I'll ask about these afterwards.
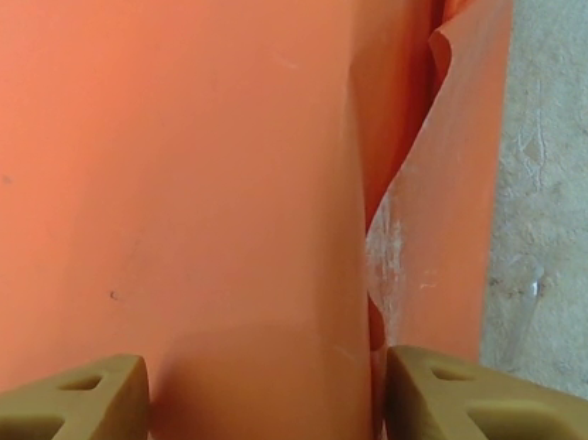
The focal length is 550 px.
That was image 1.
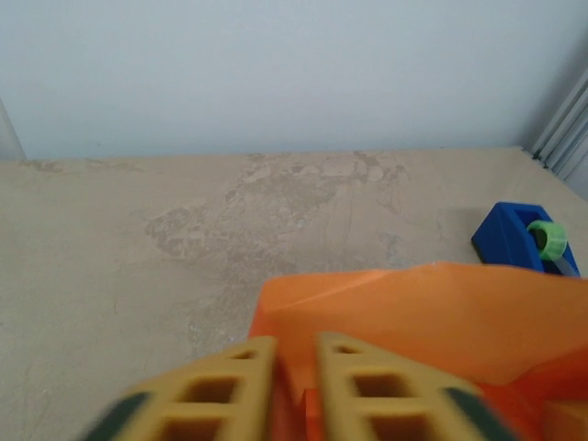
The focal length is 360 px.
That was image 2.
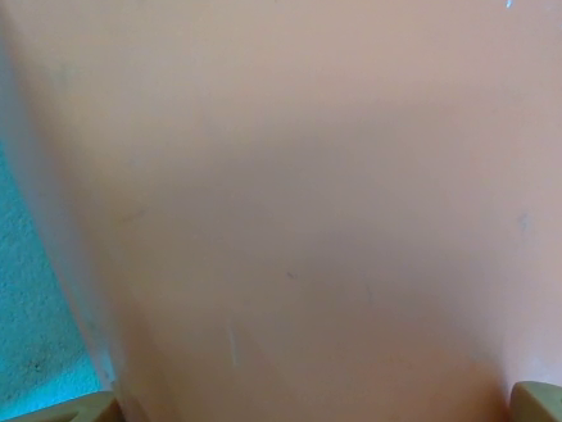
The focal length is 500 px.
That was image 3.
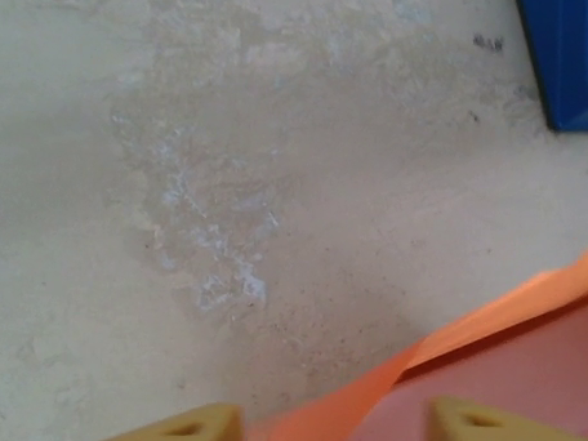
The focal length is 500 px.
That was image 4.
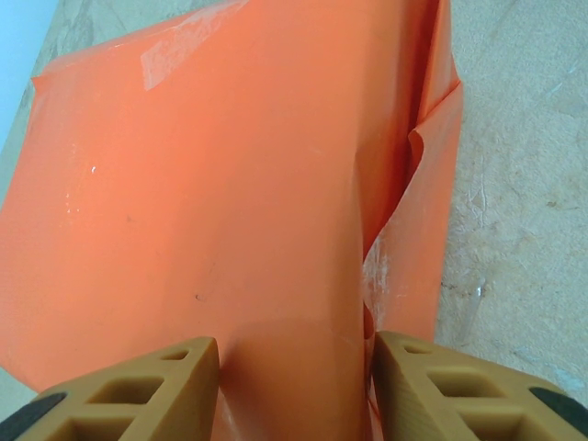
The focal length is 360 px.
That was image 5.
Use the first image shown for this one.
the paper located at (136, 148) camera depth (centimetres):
9.9
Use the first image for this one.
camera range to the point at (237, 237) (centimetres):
8.6
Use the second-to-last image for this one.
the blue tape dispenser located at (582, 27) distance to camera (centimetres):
36.5
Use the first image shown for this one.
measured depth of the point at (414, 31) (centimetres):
8.5
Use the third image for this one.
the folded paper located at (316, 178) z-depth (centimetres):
9.7
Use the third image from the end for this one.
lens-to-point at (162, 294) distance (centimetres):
8.9
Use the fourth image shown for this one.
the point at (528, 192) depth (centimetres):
37.5
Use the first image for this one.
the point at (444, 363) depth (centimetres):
8.7
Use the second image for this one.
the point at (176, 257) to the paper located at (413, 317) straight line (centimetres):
29.7
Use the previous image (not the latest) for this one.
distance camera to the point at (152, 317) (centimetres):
28.7
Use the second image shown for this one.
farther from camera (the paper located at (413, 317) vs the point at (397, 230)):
point at (397, 230)
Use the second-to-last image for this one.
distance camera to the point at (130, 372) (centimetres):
27.6
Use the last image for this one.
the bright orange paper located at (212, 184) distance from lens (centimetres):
10.3
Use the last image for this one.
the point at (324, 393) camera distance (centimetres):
7.4
